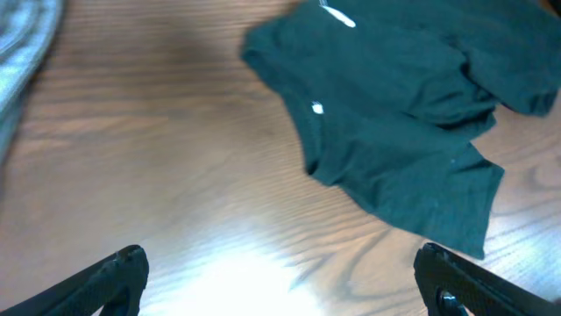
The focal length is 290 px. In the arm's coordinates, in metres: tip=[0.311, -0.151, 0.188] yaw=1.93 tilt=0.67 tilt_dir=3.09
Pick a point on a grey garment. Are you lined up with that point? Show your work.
Grey garment: at (30, 17)
Going straight down, the gripper lands at: (220, 221)
Gap right in the picture ≈ -0.155 m
Gap up in the picture ≈ 0.156 m
Picture right, in the arm's axes = (cos(yaw), sin(yaw)) = (cos(1.93), sin(1.93)) = (-0.352, 0.936)
Picture up, in the arm's axes = (-sin(yaw), cos(yaw)) = (-0.936, -0.352)
Move = gap right × picture right + gap up × picture up = -0.155 × (-0.352, 0.936) + 0.156 × (-0.936, -0.352) = (-0.091, -0.200) m
New position = tip + move = (0.311, -0.151) + (-0.091, -0.200) = (0.220, -0.351) m
Distance to move = √((-0.091)² + (-0.200)²) = 0.220 m
Lined up (within 0.02 m)? 0.220 ≥ 0.02, so no
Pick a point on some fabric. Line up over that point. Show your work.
Fabric: at (392, 79)
Going straight down, the gripper lands at: (220, 221)
Gap right in the picture ≈ 0.205 m
Gap up in the picture ≈ 0.175 m
Picture right, in the arm's axes = (cos(yaw), sin(yaw)) = (cos(1.93), sin(1.93)) = (-0.352, 0.936)
Picture up, in the arm's axes = (-sin(yaw), cos(yaw)) = (-0.936, -0.352)
Move = gap right × picture right + gap up × picture up = 0.205 × (-0.352, 0.936) + 0.175 × (-0.936, -0.352) = (-0.236, 0.130) m
New position = tip + move = (0.311, -0.151) + (-0.236, 0.130) = (0.075, -0.021) m
Distance to move = √((-0.236)² + 0.130²) = 0.269 m
Lined up before moving (within 0.02 m)? 0.269 ≥ 0.02, so no
